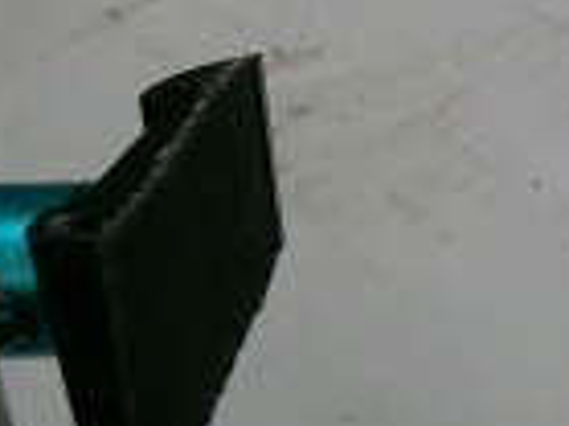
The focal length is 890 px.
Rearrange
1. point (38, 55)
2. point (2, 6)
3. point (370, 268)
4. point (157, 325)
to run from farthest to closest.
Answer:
point (2, 6)
point (38, 55)
point (370, 268)
point (157, 325)

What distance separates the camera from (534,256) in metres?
0.240

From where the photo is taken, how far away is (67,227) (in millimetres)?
80

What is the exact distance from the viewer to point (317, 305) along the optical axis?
24.2 cm

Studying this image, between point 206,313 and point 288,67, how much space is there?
8.96 inches

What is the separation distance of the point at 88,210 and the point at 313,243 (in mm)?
177

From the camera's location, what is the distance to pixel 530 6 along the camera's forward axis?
321mm

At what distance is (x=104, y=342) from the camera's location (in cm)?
8.0

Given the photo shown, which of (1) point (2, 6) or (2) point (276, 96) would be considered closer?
(2) point (276, 96)

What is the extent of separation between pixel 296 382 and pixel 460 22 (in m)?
0.157

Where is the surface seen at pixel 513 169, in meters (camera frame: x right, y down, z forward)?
(0.069, -0.013, 0.264)

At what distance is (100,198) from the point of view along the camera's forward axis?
85 mm

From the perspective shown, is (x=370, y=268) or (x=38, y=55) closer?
(x=370, y=268)

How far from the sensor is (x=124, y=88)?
12.66 inches

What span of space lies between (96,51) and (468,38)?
133mm

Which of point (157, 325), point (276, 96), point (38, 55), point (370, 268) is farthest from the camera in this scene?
point (38, 55)

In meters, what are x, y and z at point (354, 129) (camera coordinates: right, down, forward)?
(0.023, -0.027, 0.289)

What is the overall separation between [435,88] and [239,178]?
20.1 centimetres

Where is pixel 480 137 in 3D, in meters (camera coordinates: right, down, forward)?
(0.062, -0.024, 0.276)

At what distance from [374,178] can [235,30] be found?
0.315 feet

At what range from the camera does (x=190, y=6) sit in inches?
13.84

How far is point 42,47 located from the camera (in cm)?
34.6
